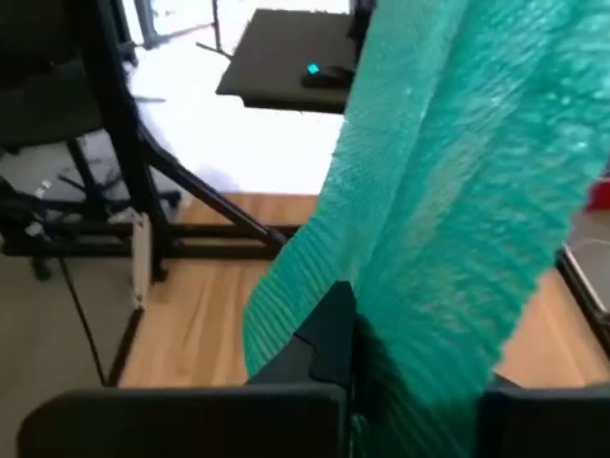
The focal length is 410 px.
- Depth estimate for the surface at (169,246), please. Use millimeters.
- The camera sees the surface at (169,246) at a depth of 736 mm.
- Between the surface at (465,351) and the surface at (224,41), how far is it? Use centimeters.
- The real-world distance between the surface at (224,41) and the surface at (465,351) is approximately 354.2 cm.
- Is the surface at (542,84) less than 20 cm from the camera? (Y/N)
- Y
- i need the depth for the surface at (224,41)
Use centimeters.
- The camera sees the surface at (224,41) at a depth of 321.3 cm.
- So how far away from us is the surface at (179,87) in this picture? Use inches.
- The surface at (179,87) sits 112.9 in from the camera.
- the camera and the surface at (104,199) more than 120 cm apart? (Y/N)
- Y
